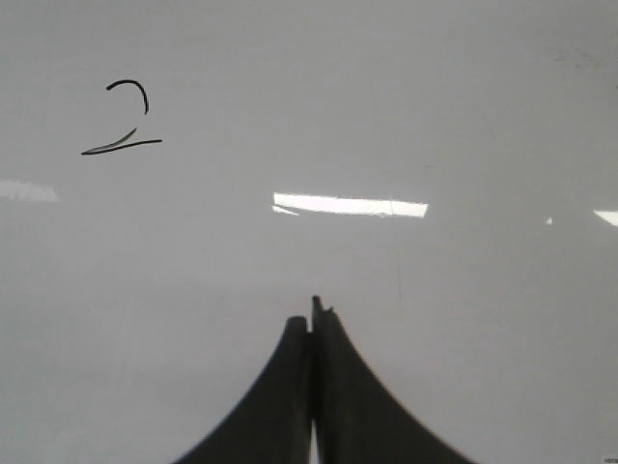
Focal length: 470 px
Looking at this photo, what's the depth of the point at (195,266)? Around 36 cm.
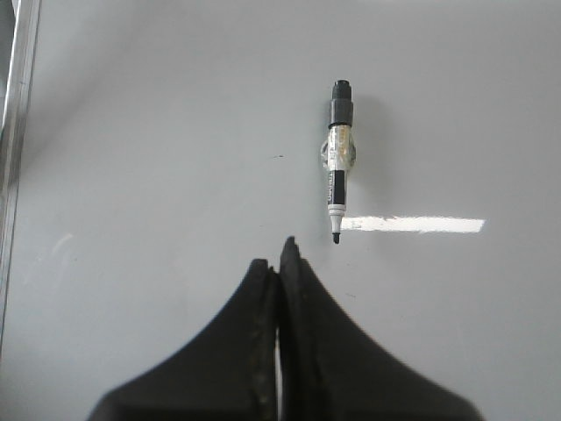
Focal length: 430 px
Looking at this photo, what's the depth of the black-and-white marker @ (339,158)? Around 35 cm.
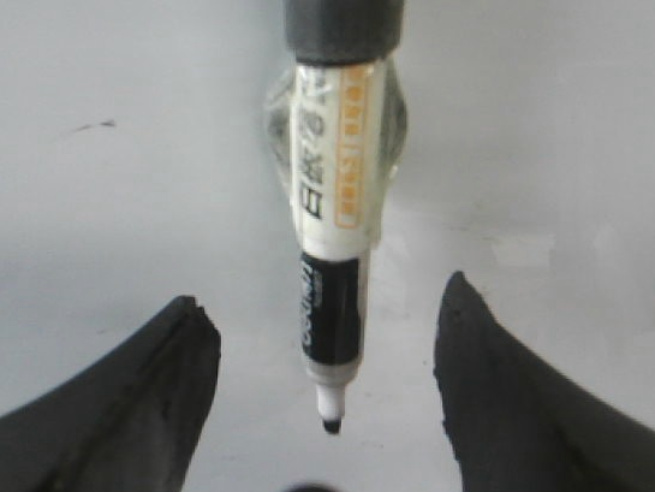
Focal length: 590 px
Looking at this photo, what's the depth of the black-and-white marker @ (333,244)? Around 12 cm.
